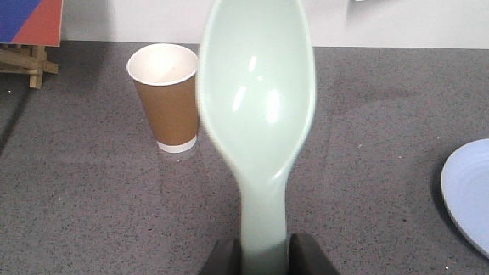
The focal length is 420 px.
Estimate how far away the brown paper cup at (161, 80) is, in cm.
57.1
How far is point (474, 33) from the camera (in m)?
0.785
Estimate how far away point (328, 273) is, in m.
0.095
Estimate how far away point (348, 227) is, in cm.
51.6
